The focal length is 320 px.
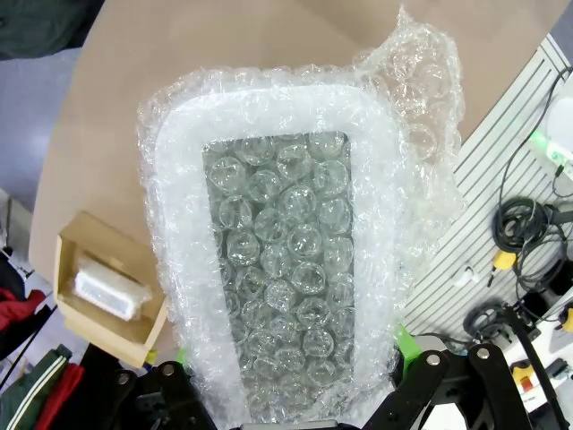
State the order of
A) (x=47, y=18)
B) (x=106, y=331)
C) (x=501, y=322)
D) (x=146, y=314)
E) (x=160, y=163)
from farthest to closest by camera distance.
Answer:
(x=501, y=322), (x=146, y=314), (x=106, y=331), (x=47, y=18), (x=160, y=163)

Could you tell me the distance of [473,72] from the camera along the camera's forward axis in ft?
1.33

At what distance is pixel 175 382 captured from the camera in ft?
0.30

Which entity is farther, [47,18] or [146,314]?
[146,314]

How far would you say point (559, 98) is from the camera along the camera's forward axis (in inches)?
19.76

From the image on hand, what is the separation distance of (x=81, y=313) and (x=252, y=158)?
0.68m

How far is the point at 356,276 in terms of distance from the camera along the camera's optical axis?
0.293 ft

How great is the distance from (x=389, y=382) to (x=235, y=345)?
0.06 metres

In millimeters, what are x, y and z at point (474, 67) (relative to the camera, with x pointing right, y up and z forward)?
(283, 232, 401)

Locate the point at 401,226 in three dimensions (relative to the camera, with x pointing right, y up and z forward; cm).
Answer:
(3.1, -0.2, 8.7)

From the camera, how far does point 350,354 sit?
0.10 m

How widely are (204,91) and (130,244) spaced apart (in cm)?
56.1

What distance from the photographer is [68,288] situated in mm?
573

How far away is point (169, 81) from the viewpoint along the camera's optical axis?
43.4 centimetres

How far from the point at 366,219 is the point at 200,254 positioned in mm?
45

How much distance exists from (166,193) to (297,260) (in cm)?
3.9

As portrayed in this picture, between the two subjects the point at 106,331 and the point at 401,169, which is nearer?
the point at 401,169

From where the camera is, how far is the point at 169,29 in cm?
39.5

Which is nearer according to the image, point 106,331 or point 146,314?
point 106,331

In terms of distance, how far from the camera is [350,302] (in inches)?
3.60

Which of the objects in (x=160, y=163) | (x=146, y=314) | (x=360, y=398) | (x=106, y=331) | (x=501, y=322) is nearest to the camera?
(x=160, y=163)

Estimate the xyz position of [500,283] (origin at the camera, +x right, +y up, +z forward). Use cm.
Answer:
(58.3, -17.5, 75.3)

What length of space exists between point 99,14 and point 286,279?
53.6 centimetres
